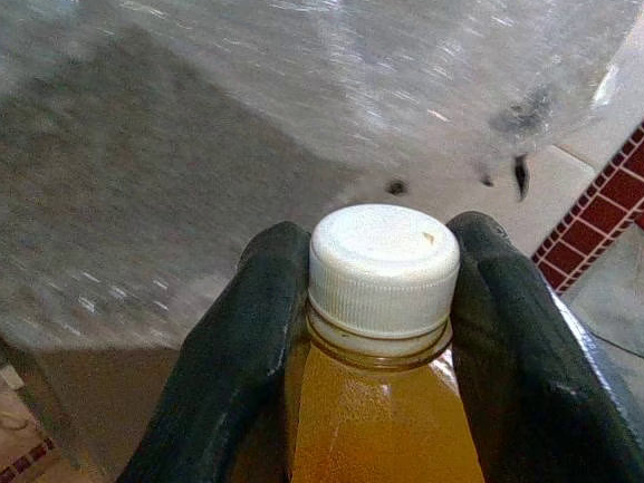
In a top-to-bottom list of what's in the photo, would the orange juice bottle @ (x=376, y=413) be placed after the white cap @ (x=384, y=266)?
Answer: Yes
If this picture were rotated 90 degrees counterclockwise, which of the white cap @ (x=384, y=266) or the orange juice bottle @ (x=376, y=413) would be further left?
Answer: The white cap
